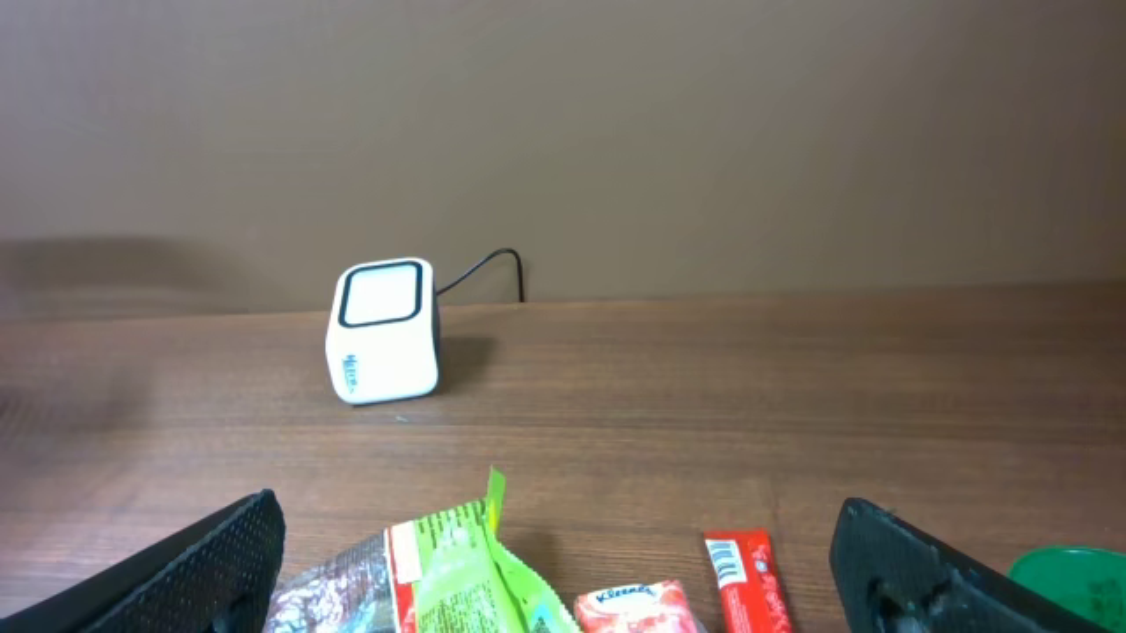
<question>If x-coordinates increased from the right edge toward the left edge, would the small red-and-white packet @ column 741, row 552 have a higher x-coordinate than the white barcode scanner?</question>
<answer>No.</answer>
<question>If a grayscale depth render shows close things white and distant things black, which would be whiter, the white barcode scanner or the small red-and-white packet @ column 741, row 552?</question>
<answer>The small red-and-white packet.</answer>
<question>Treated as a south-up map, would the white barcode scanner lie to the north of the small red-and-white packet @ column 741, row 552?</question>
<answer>No.</answer>
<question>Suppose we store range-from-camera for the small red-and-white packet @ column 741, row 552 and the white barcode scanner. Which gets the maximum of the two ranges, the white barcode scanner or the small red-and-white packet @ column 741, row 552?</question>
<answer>The white barcode scanner.</answer>
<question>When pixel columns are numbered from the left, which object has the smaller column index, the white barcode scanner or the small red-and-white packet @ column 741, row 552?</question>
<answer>The white barcode scanner.</answer>
